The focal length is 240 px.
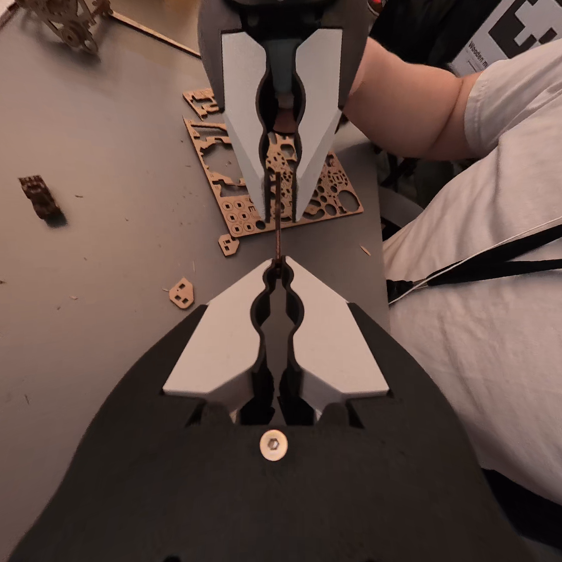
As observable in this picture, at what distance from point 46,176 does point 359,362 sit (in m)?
0.243

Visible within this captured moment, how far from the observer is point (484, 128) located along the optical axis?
28.2cm

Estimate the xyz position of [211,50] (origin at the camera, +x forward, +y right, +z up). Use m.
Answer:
(0.132, -0.039, 0.129)

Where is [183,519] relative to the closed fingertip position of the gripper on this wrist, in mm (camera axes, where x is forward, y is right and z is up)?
(-112, -16, -56)

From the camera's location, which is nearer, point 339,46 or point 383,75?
point 339,46

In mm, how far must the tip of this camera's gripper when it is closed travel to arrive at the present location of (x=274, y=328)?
76

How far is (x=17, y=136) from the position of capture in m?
0.174

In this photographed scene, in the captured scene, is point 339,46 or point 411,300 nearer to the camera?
point 339,46

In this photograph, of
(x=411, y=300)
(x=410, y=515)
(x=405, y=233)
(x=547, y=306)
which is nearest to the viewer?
(x=410, y=515)

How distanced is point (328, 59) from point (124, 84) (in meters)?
0.211

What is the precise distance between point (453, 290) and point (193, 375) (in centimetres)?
24.2

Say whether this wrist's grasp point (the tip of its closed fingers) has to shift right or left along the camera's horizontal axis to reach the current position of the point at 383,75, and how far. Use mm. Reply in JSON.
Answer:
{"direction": "right", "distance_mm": 112}

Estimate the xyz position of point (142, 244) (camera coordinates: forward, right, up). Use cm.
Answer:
(18.4, -10.8, 2.8)

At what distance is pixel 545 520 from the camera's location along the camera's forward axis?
371mm

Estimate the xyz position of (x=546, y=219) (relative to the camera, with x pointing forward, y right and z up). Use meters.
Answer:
(0.183, 0.206, 0.047)

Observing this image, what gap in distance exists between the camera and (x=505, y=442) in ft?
0.597

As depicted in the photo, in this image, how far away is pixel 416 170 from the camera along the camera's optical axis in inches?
71.00

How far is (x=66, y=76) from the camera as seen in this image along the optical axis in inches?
8.04

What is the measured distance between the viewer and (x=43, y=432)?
13.1 centimetres

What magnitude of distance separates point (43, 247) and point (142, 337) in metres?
0.089

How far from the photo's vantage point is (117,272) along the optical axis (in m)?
0.171

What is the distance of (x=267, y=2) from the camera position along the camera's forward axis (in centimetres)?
12.4

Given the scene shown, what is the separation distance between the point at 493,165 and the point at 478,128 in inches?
3.27

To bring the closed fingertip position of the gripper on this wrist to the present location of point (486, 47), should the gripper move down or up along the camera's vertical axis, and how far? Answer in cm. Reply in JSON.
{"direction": "up", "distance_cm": 47.3}

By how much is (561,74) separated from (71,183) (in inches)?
17.54

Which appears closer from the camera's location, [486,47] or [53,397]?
[53,397]

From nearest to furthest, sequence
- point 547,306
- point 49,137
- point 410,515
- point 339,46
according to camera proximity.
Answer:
point 410,515
point 339,46
point 547,306
point 49,137
